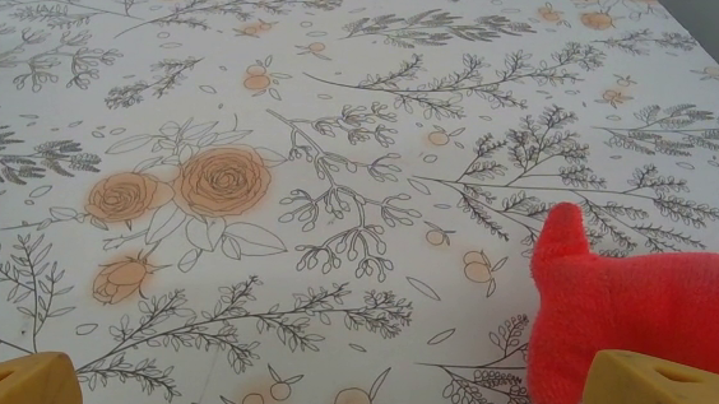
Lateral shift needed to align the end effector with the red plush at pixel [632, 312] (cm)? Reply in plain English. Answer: Maybe 8.1 cm to the right.
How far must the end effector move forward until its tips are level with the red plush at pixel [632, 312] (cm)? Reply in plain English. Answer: Looks like 3.7 cm.
